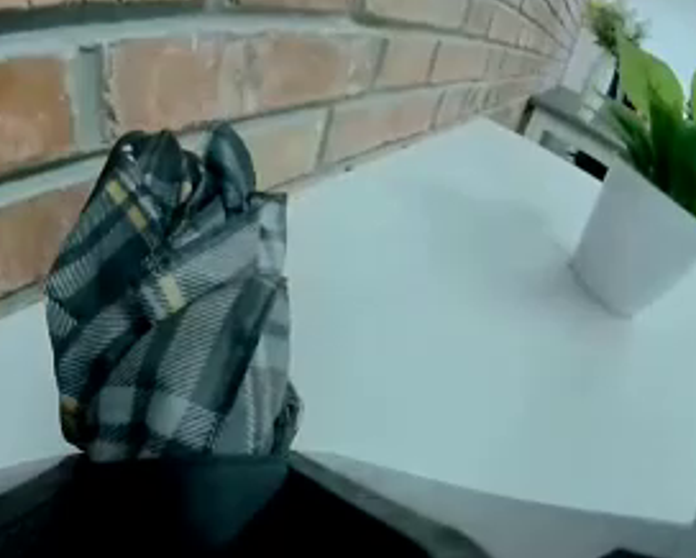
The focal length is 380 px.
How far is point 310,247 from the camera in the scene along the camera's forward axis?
265 millimetres

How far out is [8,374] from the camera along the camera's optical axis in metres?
0.12

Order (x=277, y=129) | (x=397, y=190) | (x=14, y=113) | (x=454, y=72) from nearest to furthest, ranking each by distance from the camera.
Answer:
(x=14, y=113)
(x=277, y=129)
(x=397, y=190)
(x=454, y=72)

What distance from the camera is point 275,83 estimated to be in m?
0.23

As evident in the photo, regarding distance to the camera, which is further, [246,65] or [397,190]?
[397,190]

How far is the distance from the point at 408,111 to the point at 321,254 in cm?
25.8

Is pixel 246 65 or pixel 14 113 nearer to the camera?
pixel 14 113

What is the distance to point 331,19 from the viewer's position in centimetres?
23.8

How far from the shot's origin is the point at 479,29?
0.50m

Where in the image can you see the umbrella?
(170, 298)

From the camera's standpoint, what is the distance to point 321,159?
334 millimetres

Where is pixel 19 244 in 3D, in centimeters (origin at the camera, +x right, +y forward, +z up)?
(-15.2, 13.7, 1.7)

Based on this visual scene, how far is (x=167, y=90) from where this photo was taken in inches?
6.47

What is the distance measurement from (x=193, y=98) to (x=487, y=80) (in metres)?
0.63

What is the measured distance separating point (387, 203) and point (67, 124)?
0.845 ft

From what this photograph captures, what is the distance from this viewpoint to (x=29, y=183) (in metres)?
0.13

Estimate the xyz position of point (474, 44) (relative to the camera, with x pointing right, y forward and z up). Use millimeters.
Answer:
(193, 517, 311)
